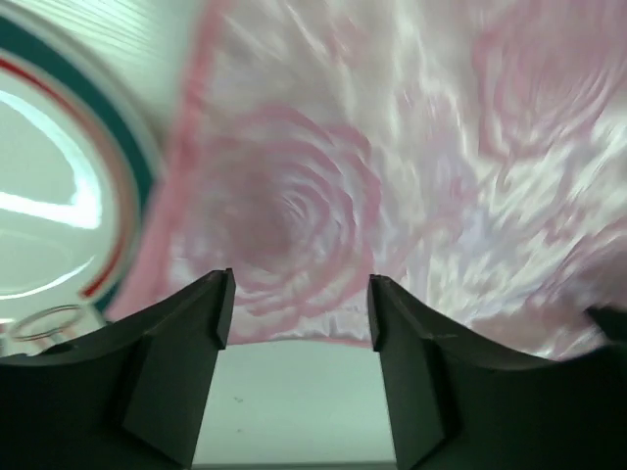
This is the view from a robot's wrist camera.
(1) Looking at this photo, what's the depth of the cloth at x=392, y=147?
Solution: 25.5 cm
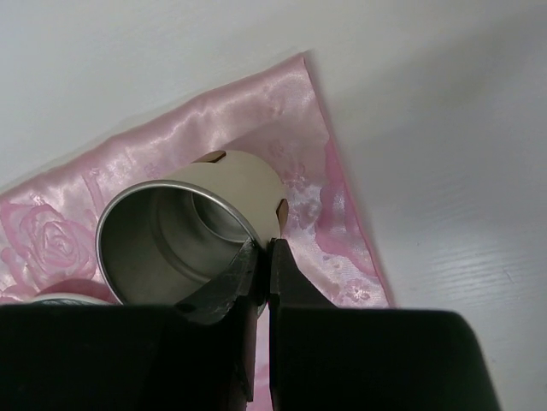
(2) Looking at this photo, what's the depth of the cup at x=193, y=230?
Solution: 19.4 cm
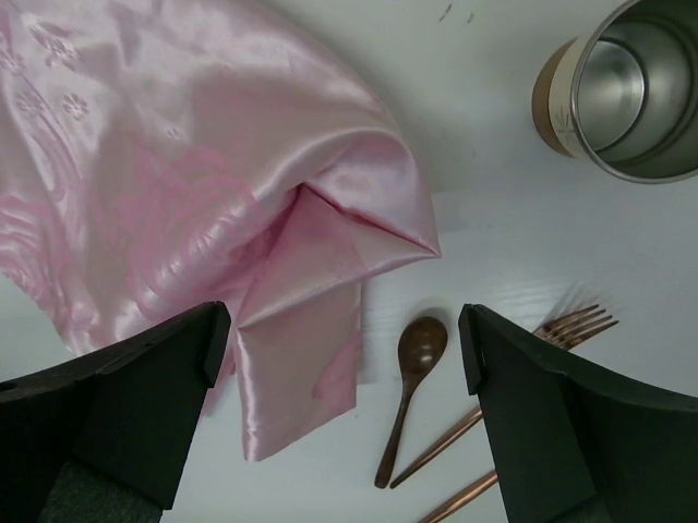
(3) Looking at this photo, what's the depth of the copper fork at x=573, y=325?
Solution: 28.7 cm
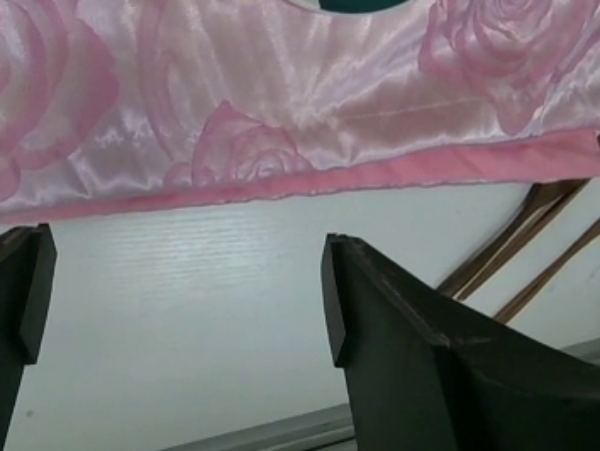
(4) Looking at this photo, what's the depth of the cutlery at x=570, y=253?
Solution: 56.5 cm
